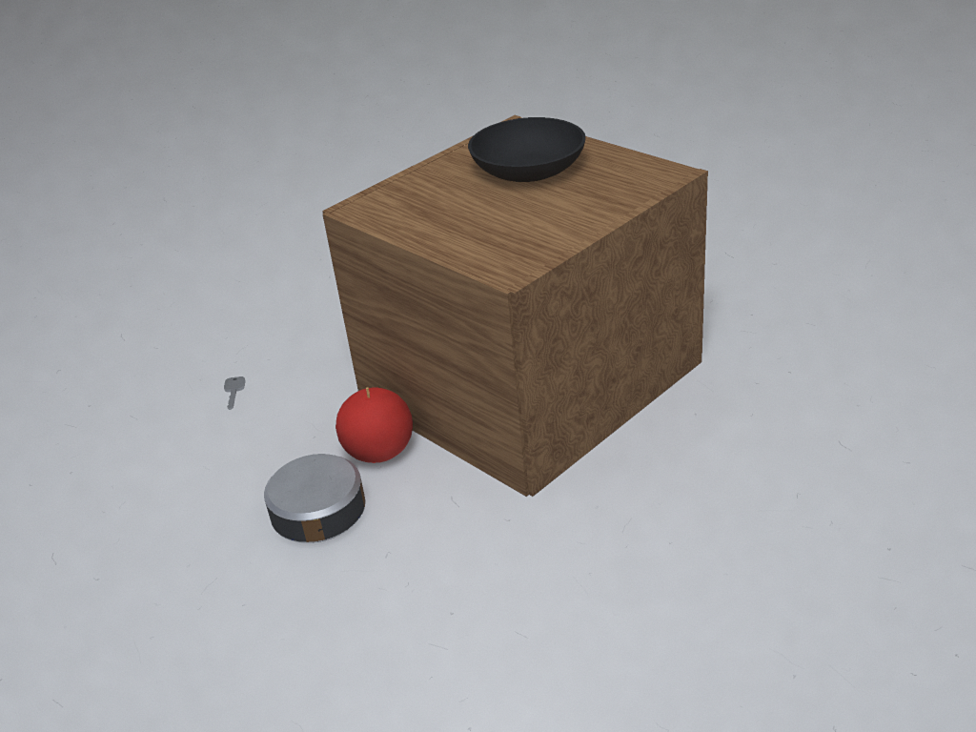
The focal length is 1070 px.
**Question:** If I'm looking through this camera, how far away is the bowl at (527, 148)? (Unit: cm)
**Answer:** 101.7 centimetres

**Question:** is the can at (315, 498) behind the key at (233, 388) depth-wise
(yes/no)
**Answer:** No

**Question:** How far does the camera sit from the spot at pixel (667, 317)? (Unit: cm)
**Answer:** 99.9 centimetres

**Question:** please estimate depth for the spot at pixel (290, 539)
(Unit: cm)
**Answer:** 91.8 centimetres

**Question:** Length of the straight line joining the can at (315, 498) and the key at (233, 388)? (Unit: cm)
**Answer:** 24.7 centimetres

